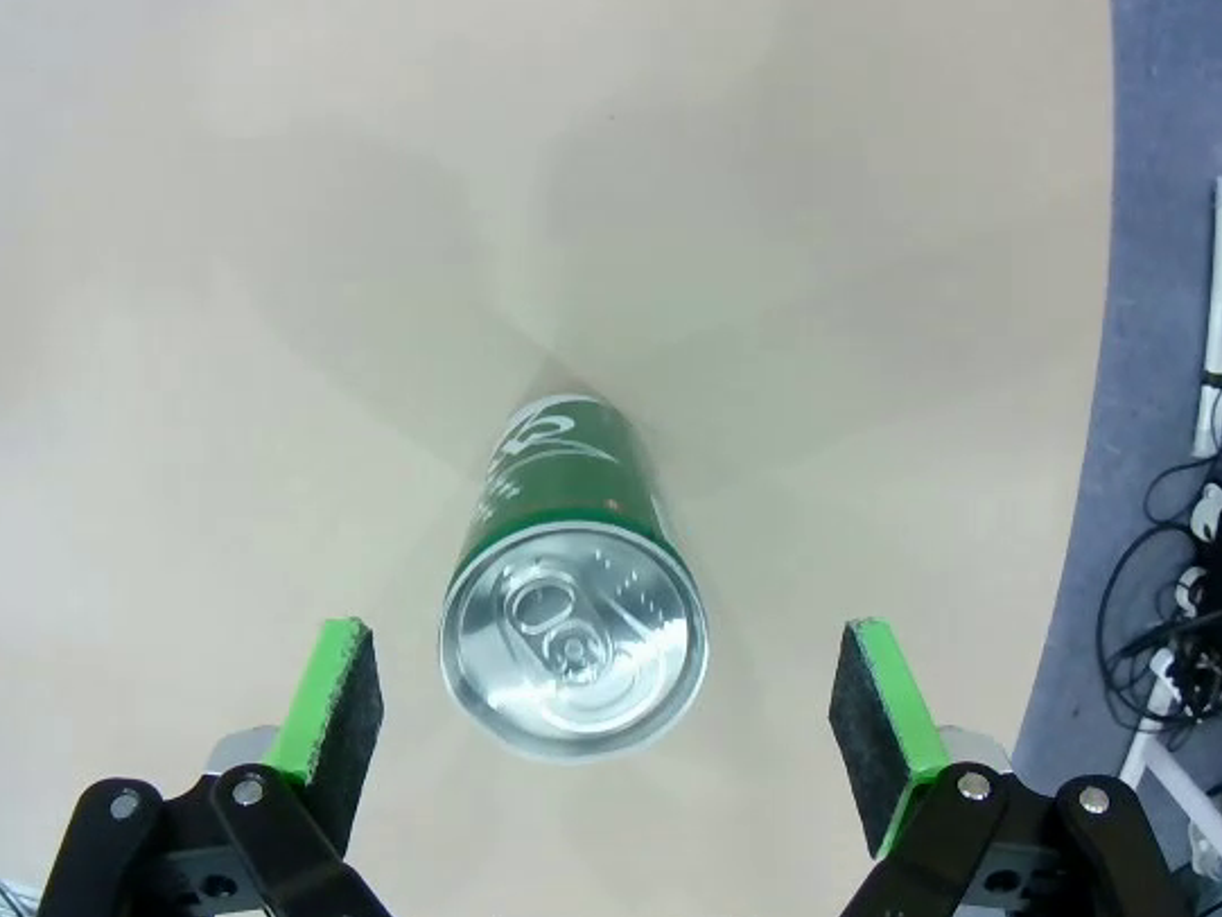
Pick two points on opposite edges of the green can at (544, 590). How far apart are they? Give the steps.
True size ~ 4.8 cm
Edge pixels: (441, 632), (669, 540)
Size in pixels = sqrt((669 - 441)**2 + (632 - 540)**2) = 246 px
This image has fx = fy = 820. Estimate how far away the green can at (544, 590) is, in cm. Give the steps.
Depth = focal length * true size / size in pixels = 820 * 4.8 / 246 = 16.0 cm
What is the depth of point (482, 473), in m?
0.287
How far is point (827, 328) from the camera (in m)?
0.277
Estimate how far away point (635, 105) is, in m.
0.254
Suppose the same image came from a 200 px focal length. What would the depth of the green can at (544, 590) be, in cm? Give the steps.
Depth = focal length * true size / size in pixels = 200 * 4.8 / 246 = 3.9 cm
